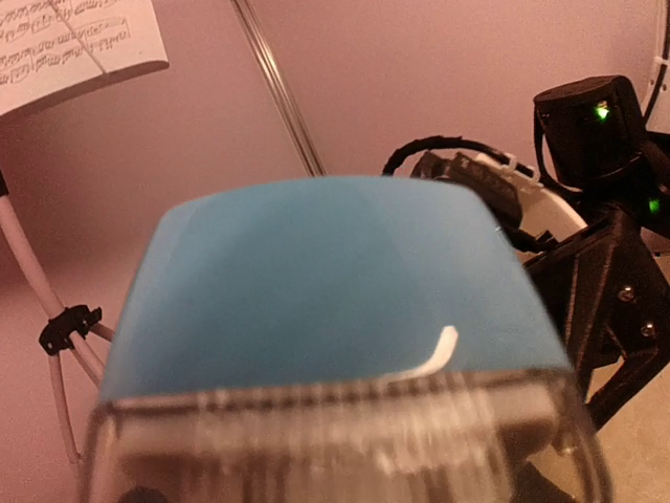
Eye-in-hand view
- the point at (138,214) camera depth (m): 0.565
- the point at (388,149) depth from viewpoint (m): 0.713
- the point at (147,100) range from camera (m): 0.575
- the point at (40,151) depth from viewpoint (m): 0.440
